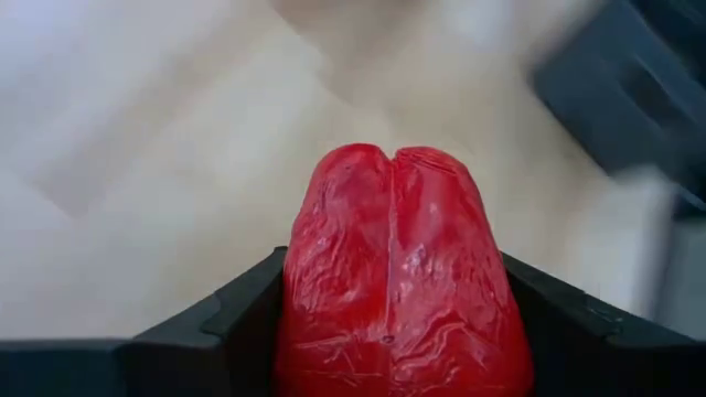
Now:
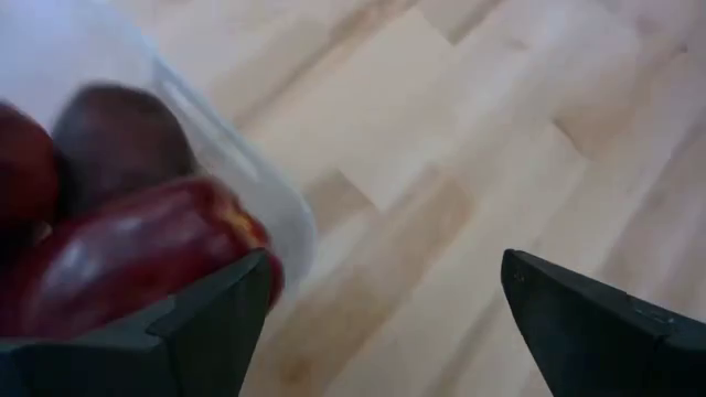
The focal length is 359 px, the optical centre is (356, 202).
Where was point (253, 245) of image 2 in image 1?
moved
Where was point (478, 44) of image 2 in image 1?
[110, 188]
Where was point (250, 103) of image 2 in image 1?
out of view
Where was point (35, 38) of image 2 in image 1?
out of view
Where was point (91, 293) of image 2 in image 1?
moved
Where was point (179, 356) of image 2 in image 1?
on the gripper
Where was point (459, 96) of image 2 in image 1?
[65, 289]
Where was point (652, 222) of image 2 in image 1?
out of view
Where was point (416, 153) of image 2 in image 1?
out of view
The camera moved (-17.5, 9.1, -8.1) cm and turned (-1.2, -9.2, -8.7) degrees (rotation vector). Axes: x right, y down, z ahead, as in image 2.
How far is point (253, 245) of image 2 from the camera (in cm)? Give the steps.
In image 1: it moved, so can't triangulate
Depth by eye ≈ 12.0 cm
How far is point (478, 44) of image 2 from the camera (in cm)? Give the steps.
In image 1: (110, 188)
Lens distortion: small
With the camera's turn undone = (110, 188) rotated by (1.2, 9.2, 8.7) degrees = (191, 152)
Shift in x = 191 - 478 = -287 px
Pixels from centre = 191 - 356 = -165 px
Depth = (focal length · move right - pixels from centre · move ahead) / shift = (359 · (-17.5) - (-165) · (-8.1)) / (-287) = (-6282.5 - 1336.5) / (-287) = -7619 / (-287) = 26.5 cm
